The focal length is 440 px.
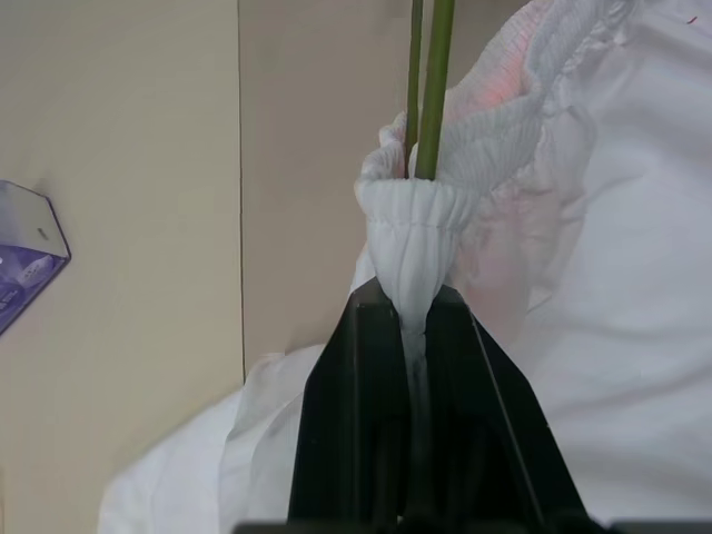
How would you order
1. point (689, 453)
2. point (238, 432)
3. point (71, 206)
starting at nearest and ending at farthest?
point (689, 453), point (238, 432), point (71, 206)

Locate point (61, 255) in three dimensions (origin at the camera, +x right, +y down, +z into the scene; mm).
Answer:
(-248, -12, 366)

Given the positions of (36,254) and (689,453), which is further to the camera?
(36,254)

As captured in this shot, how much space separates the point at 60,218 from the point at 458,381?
0.445 meters

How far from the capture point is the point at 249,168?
0.315 metres

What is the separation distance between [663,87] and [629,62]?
0.064ft

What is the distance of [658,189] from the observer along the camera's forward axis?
201mm

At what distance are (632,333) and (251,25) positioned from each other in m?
0.354

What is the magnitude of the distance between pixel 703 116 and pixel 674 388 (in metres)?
0.124

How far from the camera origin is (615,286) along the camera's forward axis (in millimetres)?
198

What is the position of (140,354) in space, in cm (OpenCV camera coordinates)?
(-15.2, 6.1, 31.0)

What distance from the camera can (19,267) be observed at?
1.123 ft

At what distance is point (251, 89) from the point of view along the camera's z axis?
33.9 centimetres

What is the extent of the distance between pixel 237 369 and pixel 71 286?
0.655 feet

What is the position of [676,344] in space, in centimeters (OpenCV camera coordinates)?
(13.8, 3.2, 18.5)

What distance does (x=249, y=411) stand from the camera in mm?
242

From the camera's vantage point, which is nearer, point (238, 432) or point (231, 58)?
point (238, 432)

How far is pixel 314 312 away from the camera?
0.845 feet

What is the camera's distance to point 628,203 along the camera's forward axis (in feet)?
0.668

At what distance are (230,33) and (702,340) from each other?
15.34 inches

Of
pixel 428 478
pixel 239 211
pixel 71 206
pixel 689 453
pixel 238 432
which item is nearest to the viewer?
pixel 428 478

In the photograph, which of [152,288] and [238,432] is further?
[152,288]

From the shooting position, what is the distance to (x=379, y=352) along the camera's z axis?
6.6cm
